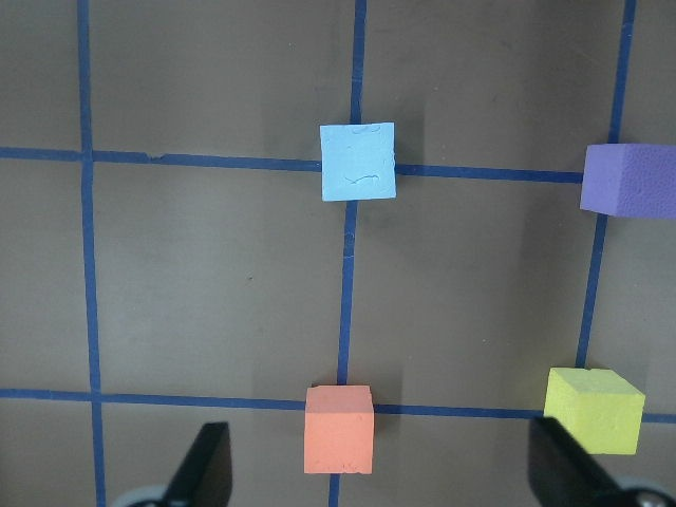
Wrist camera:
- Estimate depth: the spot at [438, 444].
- I'd say 50.1 centimetres.
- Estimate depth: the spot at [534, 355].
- I'd say 48.5 centimetres.
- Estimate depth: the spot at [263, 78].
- I'd say 43.6 centimetres.
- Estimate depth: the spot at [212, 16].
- I'd say 42.6 centimetres.
